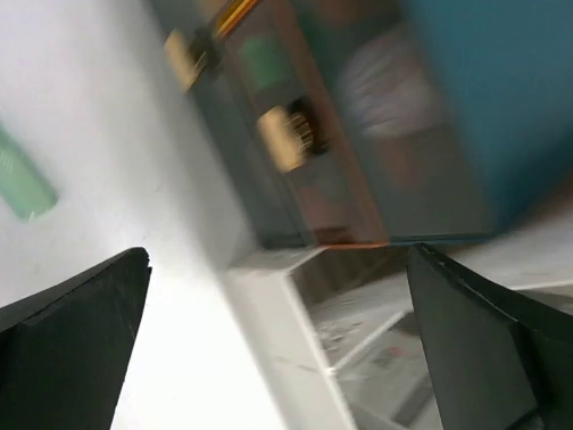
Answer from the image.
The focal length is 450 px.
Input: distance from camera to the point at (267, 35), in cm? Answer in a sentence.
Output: Relative to the camera, the point at (267, 35) sits at a depth of 25.9 centimetres.
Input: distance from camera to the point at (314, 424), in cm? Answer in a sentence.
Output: Relative to the camera, the point at (314, 424) sits at a depth of 37.3 centimetres.
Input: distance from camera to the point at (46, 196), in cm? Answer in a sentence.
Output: Relative to the camera, the point at (46, 196) sits at a depth of 30.3 centimetres.
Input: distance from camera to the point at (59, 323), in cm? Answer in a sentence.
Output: Relative to the camera, the point at (59, 323) sits at a depth of 9.4 centimetres.
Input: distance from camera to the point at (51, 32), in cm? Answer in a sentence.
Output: Relative to the camera, the point at (51, 32) sits at a depth of 32.2 centimetres.
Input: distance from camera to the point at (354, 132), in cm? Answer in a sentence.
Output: Relative to the camera, the point at (354, 132) sits at a depth of 24.2 centimetres.
